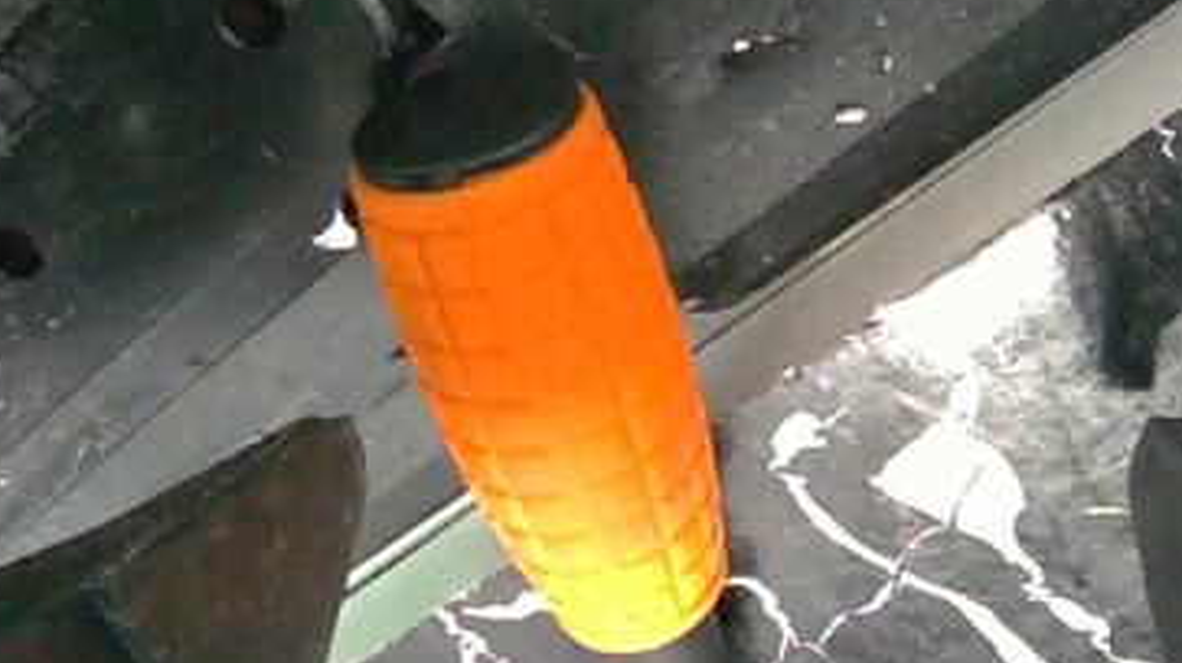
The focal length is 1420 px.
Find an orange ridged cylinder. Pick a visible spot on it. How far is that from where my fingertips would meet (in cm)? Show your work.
Where the fingertips would meet: pixel (742, 431), depth ~ 14.9 cm
Orange ridged cylinder: pixel (520, 253), depth ~ 12.3 cm
Forward = object depth - fingertip depth = 12.3 - 14.9 = -2.6 cm
Right of the fingertips ~ -1.9 cm
Down from the fingertips ~ -1.9 cm
Total distance = sqrt(forward**2 + right**2 + down**2) = sqrt((-2.6)**2 + (-1.9)**2 + (-1.9)**2) = 3.7 cm
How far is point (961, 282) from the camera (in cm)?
15.2
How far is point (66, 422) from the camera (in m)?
0.169
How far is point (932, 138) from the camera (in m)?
0.148
